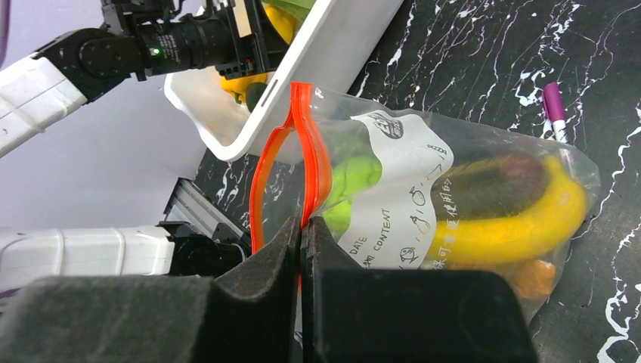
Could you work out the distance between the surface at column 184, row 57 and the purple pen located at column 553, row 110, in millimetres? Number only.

408

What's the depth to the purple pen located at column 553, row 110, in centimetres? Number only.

32.2

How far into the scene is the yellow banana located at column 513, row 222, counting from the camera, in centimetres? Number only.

22.3

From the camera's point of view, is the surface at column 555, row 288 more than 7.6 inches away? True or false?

True.

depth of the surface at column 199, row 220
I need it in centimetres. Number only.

68.9

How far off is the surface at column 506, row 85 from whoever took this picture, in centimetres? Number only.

36.5

